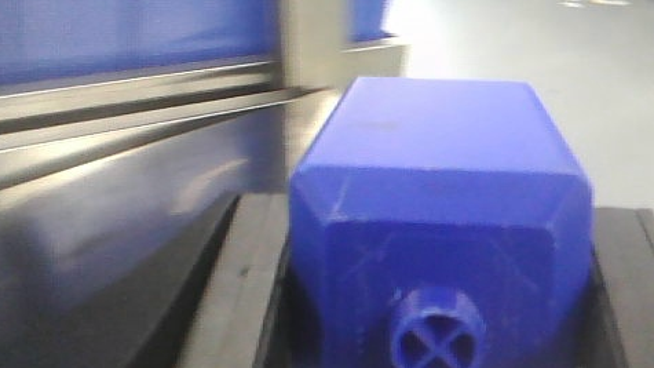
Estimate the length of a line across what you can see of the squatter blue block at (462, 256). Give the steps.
Physical span ≈ 4.1 cm
Endpoints: (293, 251), (588, 261)
Span in the image = sqrt((588 - 293)^2 + (261 - 251)^2) = 295 px
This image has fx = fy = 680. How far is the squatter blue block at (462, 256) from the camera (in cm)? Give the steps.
Distance from the camera = focal length * physical span / span in the image = 680 * 4.1 / 295 = 9.5 cm
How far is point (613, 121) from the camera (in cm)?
231.9
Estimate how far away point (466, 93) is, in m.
0.14
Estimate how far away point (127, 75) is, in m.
0.65
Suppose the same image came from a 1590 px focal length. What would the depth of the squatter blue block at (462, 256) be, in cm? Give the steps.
Distance from the camera = focal length * physical span / span in the image = 1590 * 4.1 / 295 = 22.1 cm
